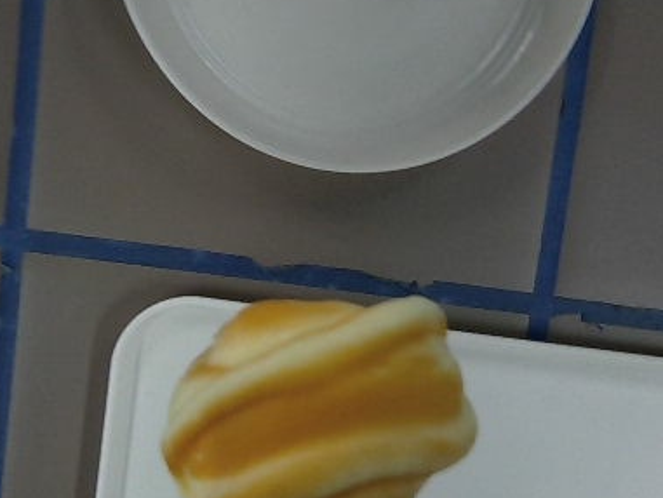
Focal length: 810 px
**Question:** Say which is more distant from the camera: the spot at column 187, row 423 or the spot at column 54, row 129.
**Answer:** spot at column 54, row 129

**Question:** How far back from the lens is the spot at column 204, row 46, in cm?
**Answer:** 33.6

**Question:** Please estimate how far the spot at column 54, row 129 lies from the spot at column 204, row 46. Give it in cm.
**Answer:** 7.5

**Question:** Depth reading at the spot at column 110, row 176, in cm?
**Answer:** 34.9

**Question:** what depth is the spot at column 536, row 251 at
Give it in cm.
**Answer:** 37.8

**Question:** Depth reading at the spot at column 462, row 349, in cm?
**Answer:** 37.8

